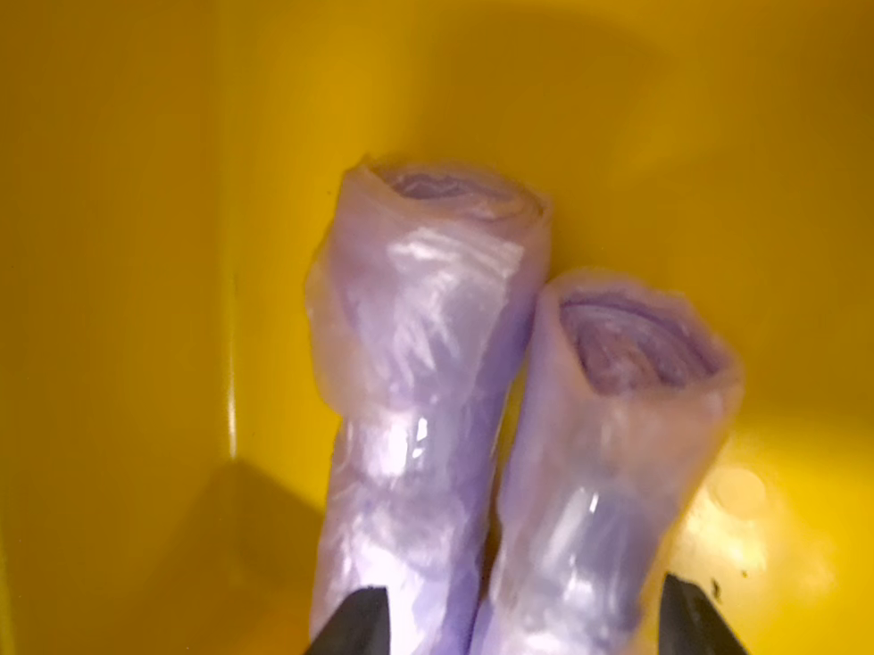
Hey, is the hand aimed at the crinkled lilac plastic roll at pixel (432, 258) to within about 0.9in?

no

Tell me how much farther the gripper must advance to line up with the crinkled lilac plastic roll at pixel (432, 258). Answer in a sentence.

For the fingertips to be even with the crinkled lilac plastic roll at pixel (432, 258), the arm must advance 1.7cm.

